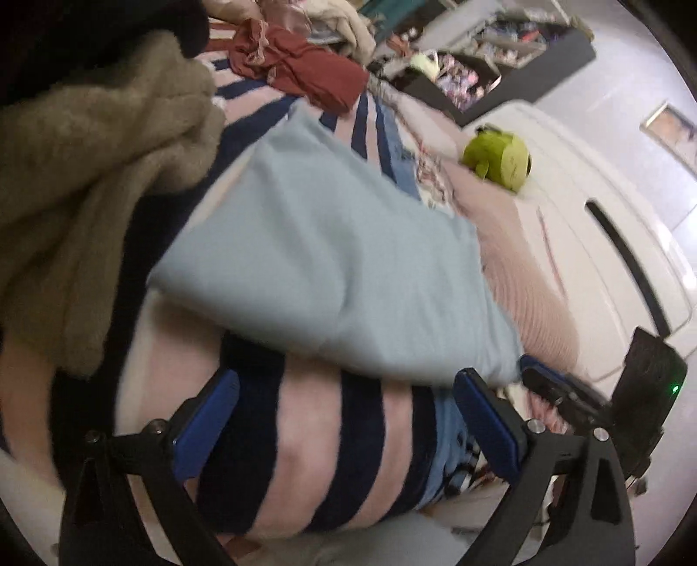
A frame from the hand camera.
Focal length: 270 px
Can you tell me which is farther away, the point at (261, 153) or the point at (128, 321)? -> the point at (261, 153)
what depth is the point at (323, 347) at -> around 12.1 cm
What's the distance to the point at (314, 206) from the camera position? -> around 16.3 cm
how far away is the point at (151, 260) from the camera in this shot -> around 10.1 cm
Between the point at (451, 81) and the point at (447, 154), what's closest to the camera? -> the point at (447, 154)
